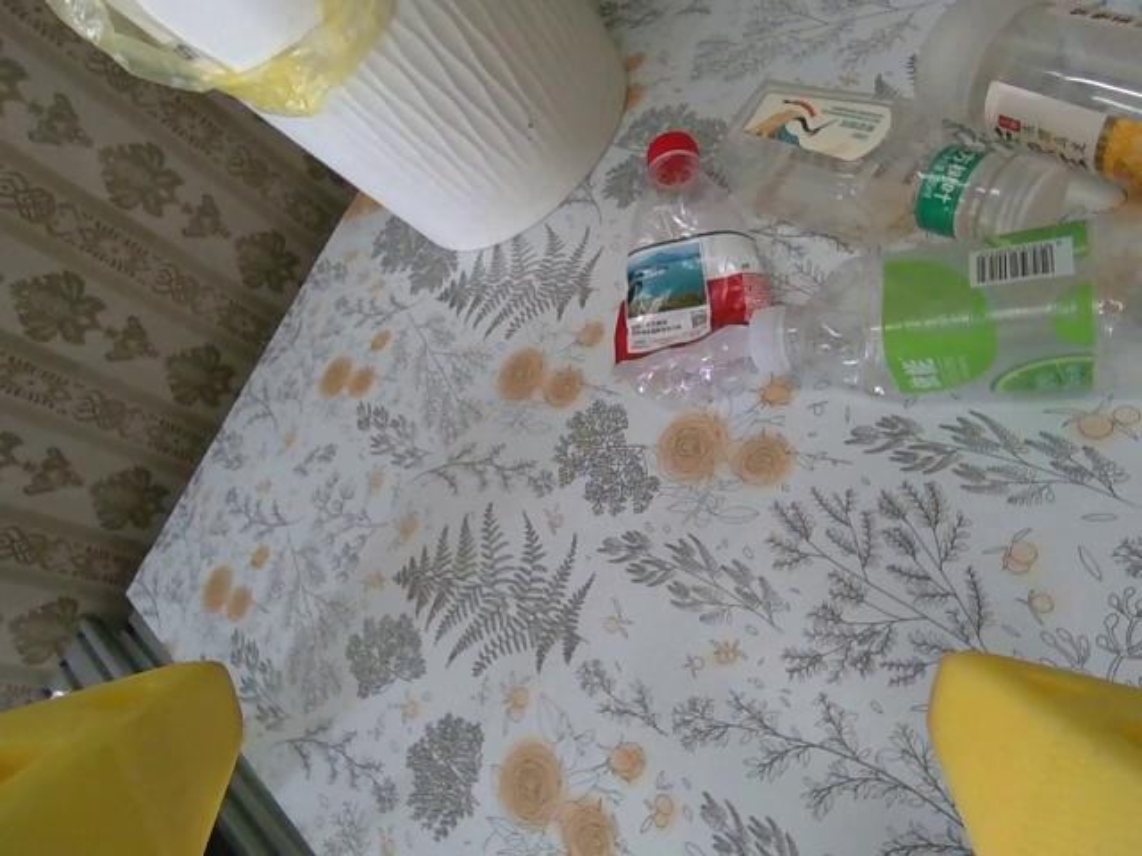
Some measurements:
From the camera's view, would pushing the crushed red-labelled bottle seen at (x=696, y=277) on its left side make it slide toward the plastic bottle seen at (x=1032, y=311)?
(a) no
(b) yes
b

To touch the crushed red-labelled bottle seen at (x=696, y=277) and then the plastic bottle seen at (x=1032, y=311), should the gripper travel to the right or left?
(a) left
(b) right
b

